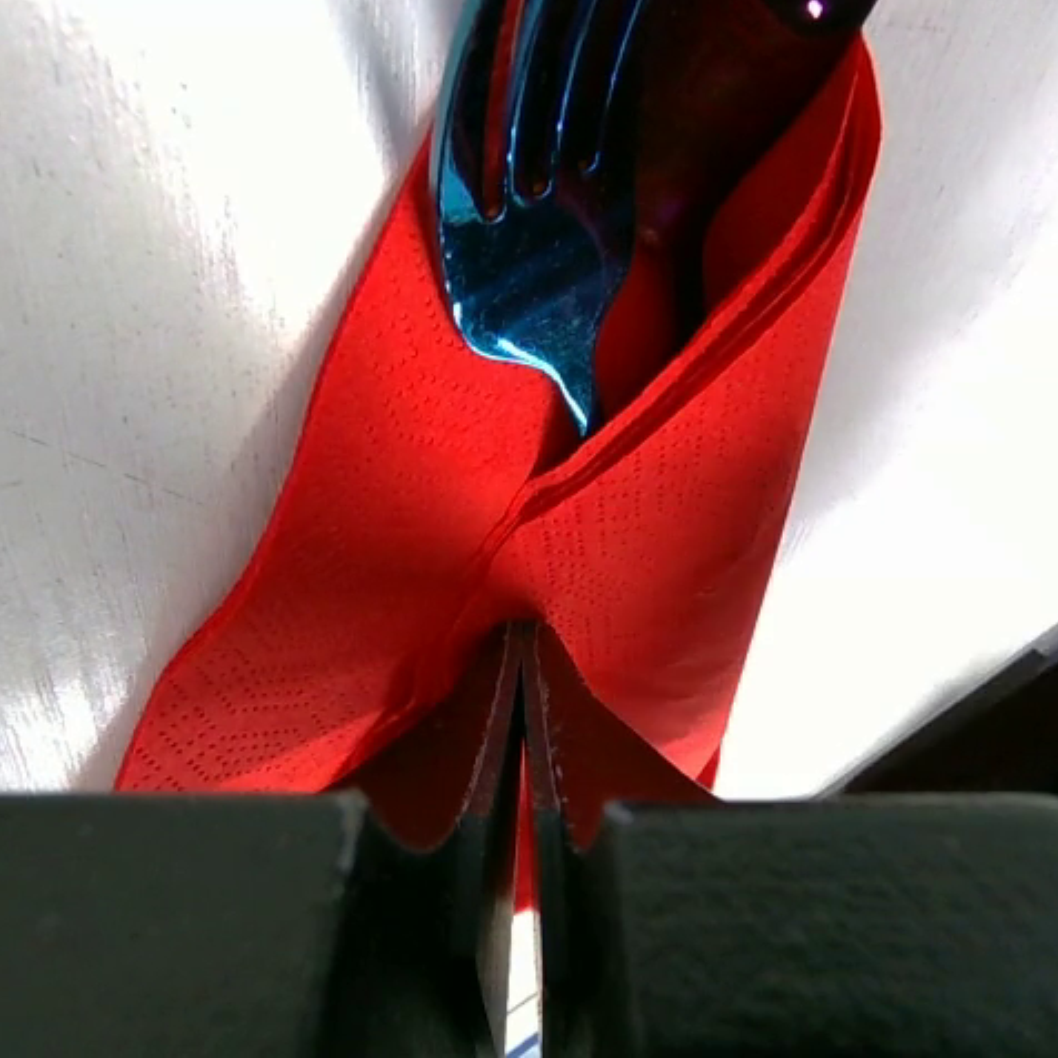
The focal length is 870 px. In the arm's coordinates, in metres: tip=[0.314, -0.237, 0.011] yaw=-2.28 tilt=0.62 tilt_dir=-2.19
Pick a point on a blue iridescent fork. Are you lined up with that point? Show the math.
Blue iridescent fork: at (521, 234)
Where the gripper would land if lowered straight down: (484, 631)
Gap right in the picture ≈ 0.003 m
Gap up in the picture ≈ 0.076 m
Picture right, in the arm's axes = (cos(yaw), sin(yaw)) = (cos(-2.28), sin(-2.28)) = (-0.651, -0.759)
Picture up, in the arm's axes = (-sin(yaw), cos(yaw)) = (0.759, -0.651)
Move = gap right × picture right + gap up × picture up = 0.003 × (-0.651, -0.759) + 0.076 × (0.759, -0.651) = (0.056, -0.052) m
New position = tip + move = (0.314, -0.237) + (0.056, -0.052) = (0.370, -0.289) m
Distance to move = √(0.056² + (-0.052)²) = 0.076 m
Lined up (within 0.02 m)? 0.076 ≥ 0.02, so no
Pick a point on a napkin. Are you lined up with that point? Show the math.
Napkin: at (659, 527)
Where the gripper would land if lowered straight down: (484, 631)
Gap right in the picture ≈ 0.027 m
Gap up in the picture ≈ 0.019 m
Picture right, in the arm's axes = (cos(yaw), sin(yaw)) = (cos(-2.28), sin(-2.28)) = (-0.651, -0.759)
Picture up, in the arm's axes = (-sin(yaw), cos(yaw)) = (0.759, -0.651)
Move = gap right × picture right + gap up × picture up = 0.027 × (-0.651, -0.759) + 0.019 × (0.759, -0.651) = (-0.003, -0.033) m
New position = tip + move = (0.314, -0.237) + (-0.003, -0.033) = (0.311, -0.270) m
Distance to move = √((-0.003)² + (-0.033)²) = 0.033 m
Lined up (within 0.02 m)? 0.033 ≥ 0.02, so no
